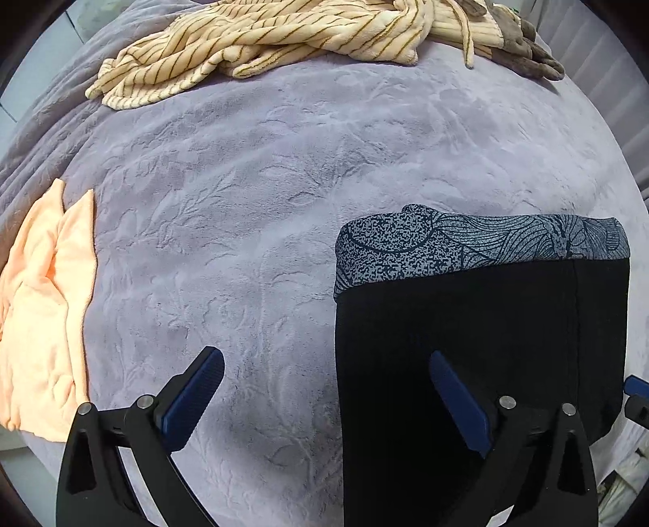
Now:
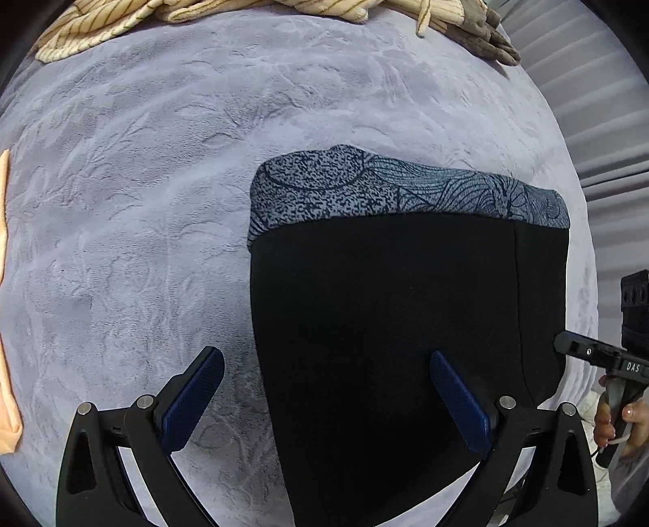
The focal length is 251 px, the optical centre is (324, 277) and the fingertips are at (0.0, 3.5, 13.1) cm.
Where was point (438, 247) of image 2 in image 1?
[501, 296]
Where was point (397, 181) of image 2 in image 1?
[462, 238]
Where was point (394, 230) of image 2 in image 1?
[460, 285]
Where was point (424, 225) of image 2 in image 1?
[488, 275]
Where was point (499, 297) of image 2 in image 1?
[558, 339]
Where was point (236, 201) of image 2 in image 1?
[323, 255]
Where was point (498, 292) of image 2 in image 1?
[557, 335]
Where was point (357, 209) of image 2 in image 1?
[427, 270]
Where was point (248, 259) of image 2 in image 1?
[334, 307]
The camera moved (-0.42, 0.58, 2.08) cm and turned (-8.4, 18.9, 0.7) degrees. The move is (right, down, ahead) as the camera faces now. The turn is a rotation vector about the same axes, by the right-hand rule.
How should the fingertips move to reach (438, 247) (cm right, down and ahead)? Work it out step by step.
Same point in image 1: (501, 296)
Lens distortion: too large to triangulate
Estimated depth: about 13.7 cm
Right of the camera: about 6.7 cm
Down from the camera: about -1.8 cm
Offset = (right, down, depth) - fingertips = (6.7, -1.8, 13.7) - (0.0, 3.5, 13.1) = (6.7, -5.3, 0.6) cm
Between the fingers? no
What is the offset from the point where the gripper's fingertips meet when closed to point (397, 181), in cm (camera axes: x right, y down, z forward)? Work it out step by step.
Same point in image 1: (462, 238)
Lens distortion: too large to triangulate
Estimated depth: about 14.4 cm
Right of the camera: about 4.5 cm
Down from the camera: about -6.0 cm
Offset = (right, down, depth) - fingertips = (4.5, -6.0, 14.4) - (0.0, 3.5, 13.1) = (4.5, -9.5, 1.3) cm
Between the fingers? no
